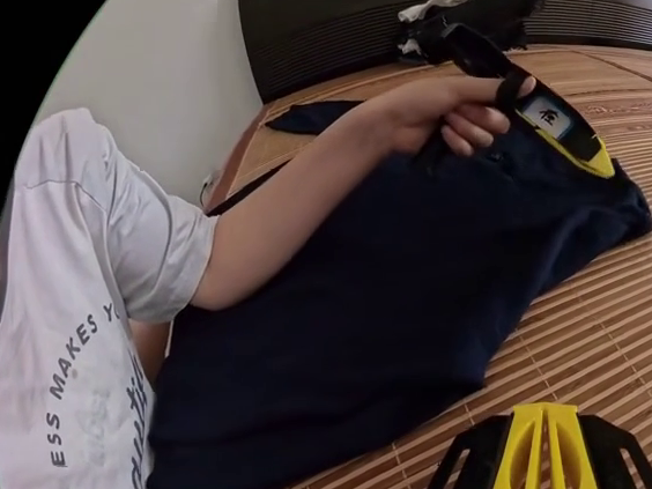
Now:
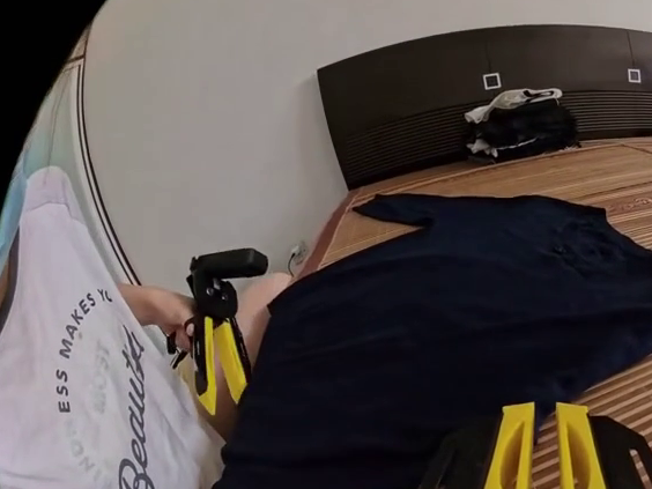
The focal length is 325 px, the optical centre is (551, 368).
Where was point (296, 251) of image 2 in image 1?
[208, 180]
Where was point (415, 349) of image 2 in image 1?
[334, 284]
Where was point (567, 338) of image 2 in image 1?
[511, 263]
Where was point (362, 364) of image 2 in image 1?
[275, 308]
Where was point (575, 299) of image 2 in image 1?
[519, 217]
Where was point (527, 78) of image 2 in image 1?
out of view
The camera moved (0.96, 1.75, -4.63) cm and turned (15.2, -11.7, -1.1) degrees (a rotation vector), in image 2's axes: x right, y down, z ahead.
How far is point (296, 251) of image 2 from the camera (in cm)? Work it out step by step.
Match in image 1: (208, 180)
Lens distortion: too large to triangulate
Estimated depth ≈ 154.9 cm
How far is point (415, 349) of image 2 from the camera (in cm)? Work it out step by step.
Match in image 1: (334, 284)
Lens distortion: too large to triangulate
Estimated depth ≈ 39.8 cm
